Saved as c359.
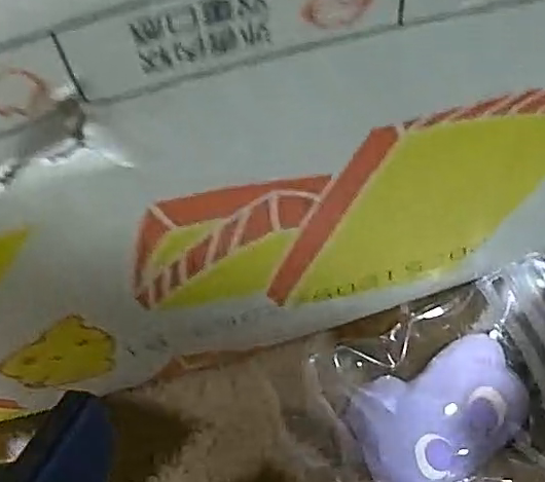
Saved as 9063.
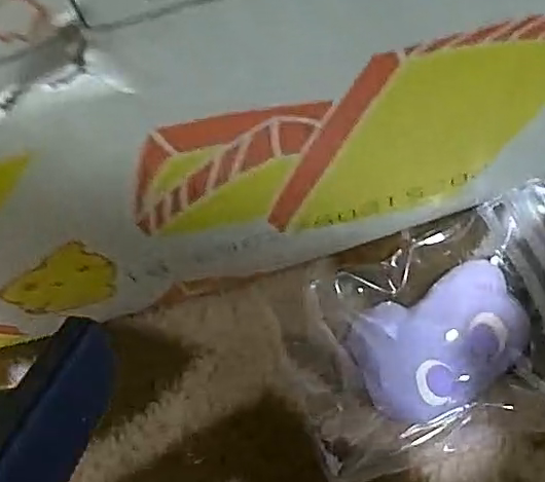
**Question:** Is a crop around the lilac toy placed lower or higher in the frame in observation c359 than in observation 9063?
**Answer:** lower

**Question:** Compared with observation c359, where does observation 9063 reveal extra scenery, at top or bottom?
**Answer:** bottom

